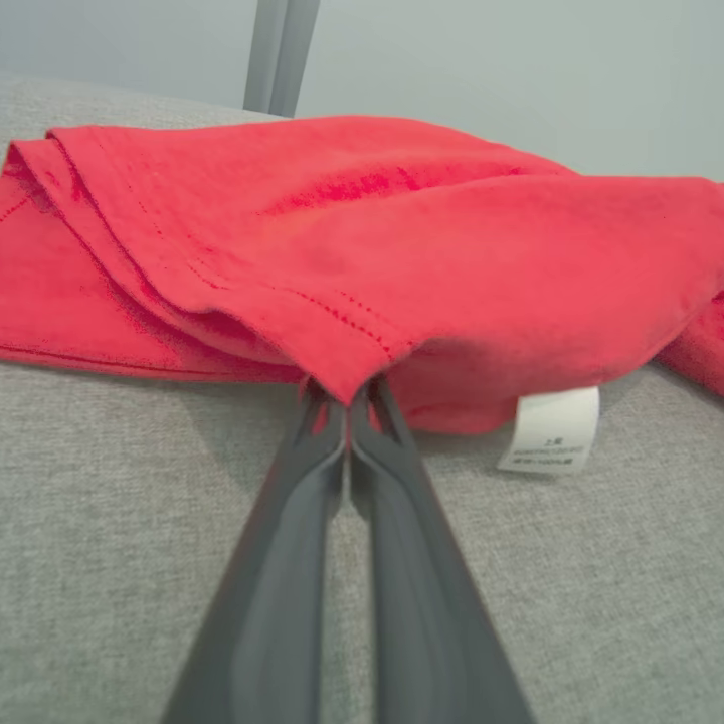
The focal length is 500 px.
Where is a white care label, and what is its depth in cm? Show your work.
Position in the image: (553, 431)
Edges: (513, 430), (596, 430)
Size in pixels = 596 - 513 = 83 px
True size ≈ 2.4 cm
Distance = focal length * true size / size in pixels = 500 * 2.4 / 83 = 14.5 cm
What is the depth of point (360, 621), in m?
0.110
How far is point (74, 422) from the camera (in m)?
0.121
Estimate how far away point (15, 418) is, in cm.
11.8
